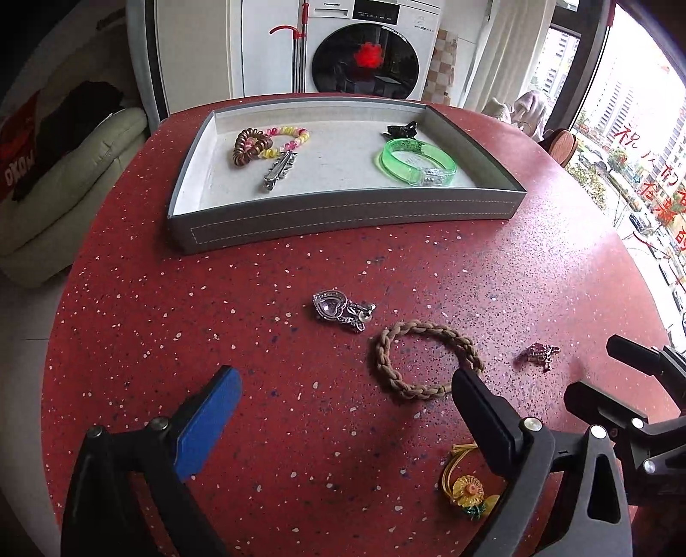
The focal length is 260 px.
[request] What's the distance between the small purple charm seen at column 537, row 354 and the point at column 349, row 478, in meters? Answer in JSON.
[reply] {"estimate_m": 0.140}
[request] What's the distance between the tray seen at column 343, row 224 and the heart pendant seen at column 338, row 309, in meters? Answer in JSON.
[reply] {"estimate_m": 0.065}
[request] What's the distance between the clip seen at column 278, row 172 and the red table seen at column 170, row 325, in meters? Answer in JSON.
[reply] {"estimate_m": 0.145}
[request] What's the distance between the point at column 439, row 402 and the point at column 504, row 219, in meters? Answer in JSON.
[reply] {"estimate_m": 0.192}
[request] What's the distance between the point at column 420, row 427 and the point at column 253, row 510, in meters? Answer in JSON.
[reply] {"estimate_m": 0.094}
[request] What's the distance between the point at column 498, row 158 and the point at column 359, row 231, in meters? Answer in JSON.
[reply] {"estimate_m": 0.289}
